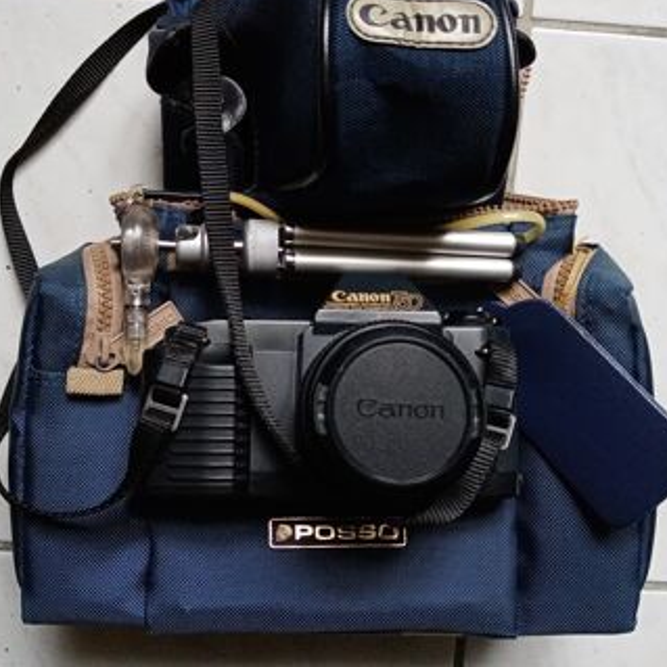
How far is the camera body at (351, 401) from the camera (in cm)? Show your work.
Edges: (145, 413), (515, 413)
Actual size: about 14.6 cm
Size in the image = 515 - 145 = 370 px
Focal length: about 750 px
Depth = focal length * actual size / size in the image = 750 * 14.6 / 370 = 29.6 cm
